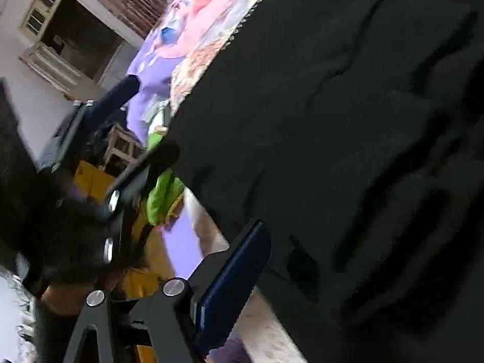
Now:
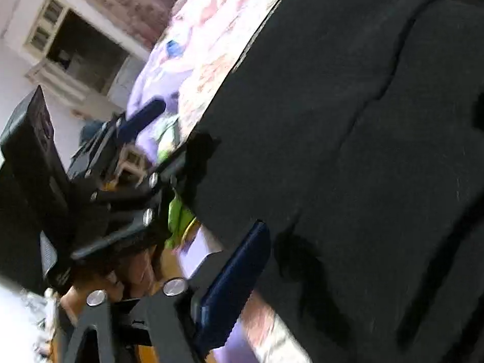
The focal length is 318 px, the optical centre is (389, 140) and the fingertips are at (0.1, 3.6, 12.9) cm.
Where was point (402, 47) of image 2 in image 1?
[363, 31]
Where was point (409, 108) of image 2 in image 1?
[362, 81]
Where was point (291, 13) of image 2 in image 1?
[275, 3]
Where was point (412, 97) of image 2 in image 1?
[366, 72]
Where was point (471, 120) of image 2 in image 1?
[411, 89]
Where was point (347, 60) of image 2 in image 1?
[316, 42]
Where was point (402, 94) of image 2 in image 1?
[358, 69]
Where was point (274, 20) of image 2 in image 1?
[260, 9]
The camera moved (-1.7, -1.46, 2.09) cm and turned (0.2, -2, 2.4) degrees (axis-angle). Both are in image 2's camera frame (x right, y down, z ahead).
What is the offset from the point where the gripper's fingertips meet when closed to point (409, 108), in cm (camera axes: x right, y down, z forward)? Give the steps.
In image 1: (362, 81)
Lens distortion: small
With the camera's turn undone = (362, 81) rotated by (-0.2, 2, -2.4) degrees = (371, 83)
Parallax in x = 371 − 409 = -38 px
Pixels from centre = 371 − 389 = -18 px
Depth = (focal length × move right − pixels from centre × move ahead) ÷ parallax = (318 × (-1.7) − (-18) × 2.09) ÷ (-38) = (-540.6 − (-37.62)) ÷ (-38) = -502.98 ÷ (-38) = 13.2 cm
Right of the camera = (x − centre x) × depth ÷ focal length = (409 − 389) × 13.2 ÷ 318 = 0.8 cm
Down from the camera = (y − centre y) × depth ÷ focal length = (108 − 140) × 13.2 ÷ 318 = -1.3 cm
From the fingertips = (right, down, depth) − fingertips = (0.8, -1.3, 13.2) − (0.1, 3.6, 12.9) = (0.7, -4.9, 0.3) cm
Would closing now pinch that exact spot? no
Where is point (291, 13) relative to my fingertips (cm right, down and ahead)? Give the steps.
In image 1: (275, 3)
Lens distortion: too large to triangulate
Estimated depth ≈ 19.8 cm
Right of the camera ≈ -6.7 cm
Down from the camera ≈ -8.7 cm
From the fingertips = (right, down, depth) − fingertips = (-6.7, -8.7, 19.8) − (0.1, 3.6, 12.9) = (-6.8, -12.3, 6.9) cm
Would closing now pinch that exact spot? no
